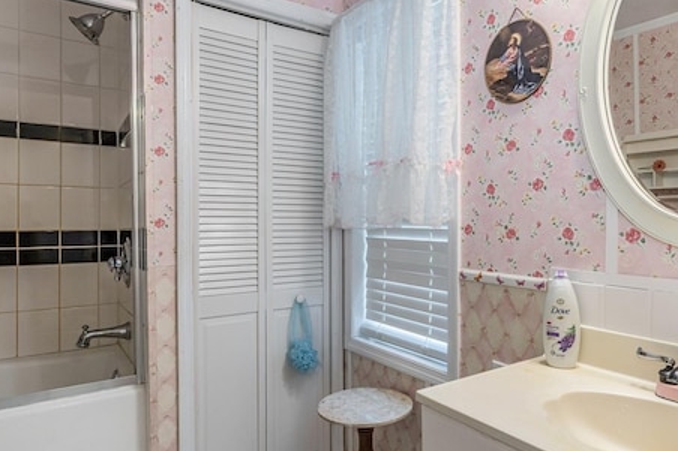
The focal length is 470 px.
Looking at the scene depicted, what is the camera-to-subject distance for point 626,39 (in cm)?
110

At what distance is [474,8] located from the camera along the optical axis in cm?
152

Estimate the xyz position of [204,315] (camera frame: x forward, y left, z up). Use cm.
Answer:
(204, 55, -37)

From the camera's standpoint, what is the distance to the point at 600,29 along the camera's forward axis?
3.74ft

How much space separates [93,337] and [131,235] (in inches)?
21.3

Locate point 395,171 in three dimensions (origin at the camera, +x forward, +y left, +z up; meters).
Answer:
(1.74, -0.22, 0.20)

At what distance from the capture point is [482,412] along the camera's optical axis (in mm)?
926

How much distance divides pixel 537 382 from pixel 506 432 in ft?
0.97

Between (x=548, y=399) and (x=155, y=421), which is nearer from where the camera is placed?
(x=548, y=399)

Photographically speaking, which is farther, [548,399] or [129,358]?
[129,358]

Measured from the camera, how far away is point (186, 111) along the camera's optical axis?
6.33ft

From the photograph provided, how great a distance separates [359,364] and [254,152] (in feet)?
3.56

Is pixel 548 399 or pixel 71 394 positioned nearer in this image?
pixel 548 399

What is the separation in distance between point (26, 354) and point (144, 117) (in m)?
1.40

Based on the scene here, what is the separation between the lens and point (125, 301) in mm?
2162

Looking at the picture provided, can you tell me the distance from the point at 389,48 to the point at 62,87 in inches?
67.6

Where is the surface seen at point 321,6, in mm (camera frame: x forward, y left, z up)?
(2206, 71, 1020)

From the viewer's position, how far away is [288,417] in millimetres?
2238

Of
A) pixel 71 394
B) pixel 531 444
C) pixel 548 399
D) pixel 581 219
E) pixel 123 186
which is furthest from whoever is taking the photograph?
pixel 123 186

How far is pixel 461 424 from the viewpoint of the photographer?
3.12 feet

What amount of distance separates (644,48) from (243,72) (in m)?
1.57

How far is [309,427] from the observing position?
7.50ft

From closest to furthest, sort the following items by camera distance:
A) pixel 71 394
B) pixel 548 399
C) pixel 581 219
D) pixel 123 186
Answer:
pixel 548 399 → pixel 581 219 → pixel 71 394 → pixel 123 186
